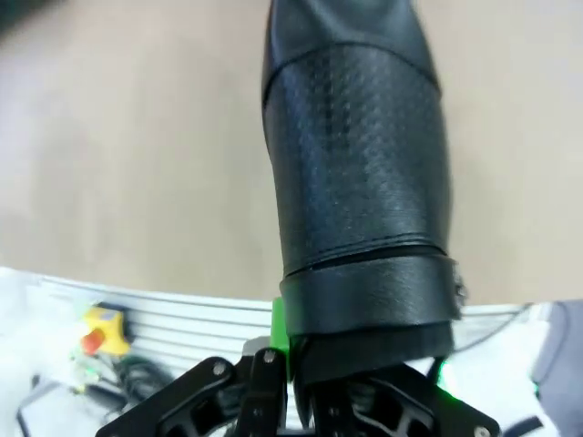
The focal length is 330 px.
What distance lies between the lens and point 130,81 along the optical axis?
29.3 centimetres

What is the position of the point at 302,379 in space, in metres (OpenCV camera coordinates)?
(0.003, 0.047, 0.094)

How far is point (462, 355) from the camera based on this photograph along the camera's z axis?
439 mm

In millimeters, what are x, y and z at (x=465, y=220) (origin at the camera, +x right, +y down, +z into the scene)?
(164, -4, 284)

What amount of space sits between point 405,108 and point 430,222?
0.037 metres

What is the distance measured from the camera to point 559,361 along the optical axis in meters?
0.434

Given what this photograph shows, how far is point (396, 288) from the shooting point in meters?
0.088

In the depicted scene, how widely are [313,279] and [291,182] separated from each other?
0.104 ft

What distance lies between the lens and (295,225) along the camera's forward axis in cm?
10.5

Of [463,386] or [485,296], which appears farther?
[463,386]

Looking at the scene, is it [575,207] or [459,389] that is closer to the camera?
[575,207]

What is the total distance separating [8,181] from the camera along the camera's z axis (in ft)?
1.170

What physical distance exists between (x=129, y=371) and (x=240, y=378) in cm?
61.3

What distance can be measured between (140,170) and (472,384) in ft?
1.698

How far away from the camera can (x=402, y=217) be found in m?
0.094

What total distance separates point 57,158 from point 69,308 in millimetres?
377

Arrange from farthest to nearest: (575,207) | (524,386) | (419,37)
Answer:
(524,386)
(575,207)
(419,37)

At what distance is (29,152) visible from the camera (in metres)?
0.337

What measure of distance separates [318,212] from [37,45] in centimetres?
45.4

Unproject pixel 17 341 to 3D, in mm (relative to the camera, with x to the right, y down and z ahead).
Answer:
(-518, 221, 442)

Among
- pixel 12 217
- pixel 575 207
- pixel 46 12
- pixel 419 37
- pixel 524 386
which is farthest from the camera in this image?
pixel 12 217

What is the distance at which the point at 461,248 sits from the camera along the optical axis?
0.959ft

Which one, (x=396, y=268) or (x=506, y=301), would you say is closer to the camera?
(x=396, y=268)
